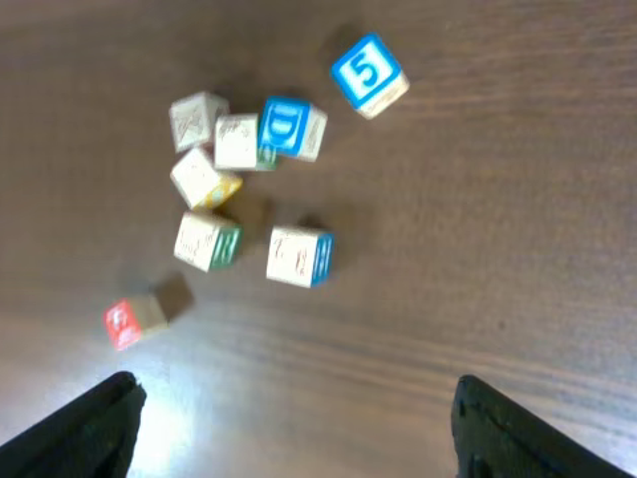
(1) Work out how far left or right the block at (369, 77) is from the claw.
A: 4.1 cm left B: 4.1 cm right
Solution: B
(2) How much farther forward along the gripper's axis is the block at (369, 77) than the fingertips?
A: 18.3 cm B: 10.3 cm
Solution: A
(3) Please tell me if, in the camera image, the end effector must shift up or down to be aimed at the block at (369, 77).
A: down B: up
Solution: B
